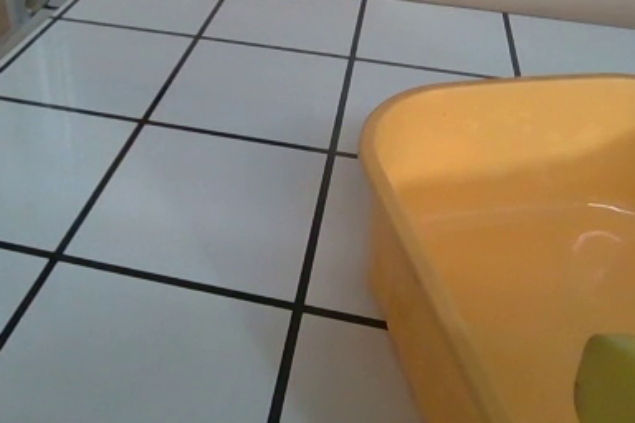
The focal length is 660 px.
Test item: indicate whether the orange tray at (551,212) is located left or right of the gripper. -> right
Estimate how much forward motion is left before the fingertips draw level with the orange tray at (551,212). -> 167 mm
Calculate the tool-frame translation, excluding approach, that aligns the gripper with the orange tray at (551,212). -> 131 mm right; 84 mm down
